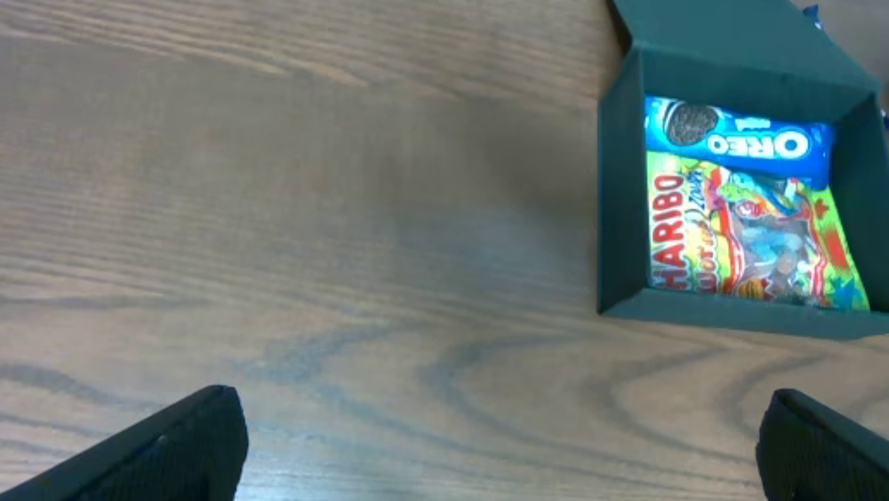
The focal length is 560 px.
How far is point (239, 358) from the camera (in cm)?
35.2
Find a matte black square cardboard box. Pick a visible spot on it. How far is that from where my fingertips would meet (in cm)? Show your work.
Where the fingertips would meet: at (491, 416), depth: about 9.5 cm
Matte black square cardboard box: at (725, 47), depth: about 42.2 cm
Ahead = object depth - fingertip depth = 42.2 - 9.5 = 32.7 cm
Right of the fingertips: about 17.4 cm
Down from the fingertips: about -16.3 cm
Total distance = sqrt(ahead^2 + right^2 + down^2) = sqrt(32.7^2 + 17.4^2 + (-16.3)^2) = 40.5 cm
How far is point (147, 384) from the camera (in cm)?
33.8
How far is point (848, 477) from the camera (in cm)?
7.1
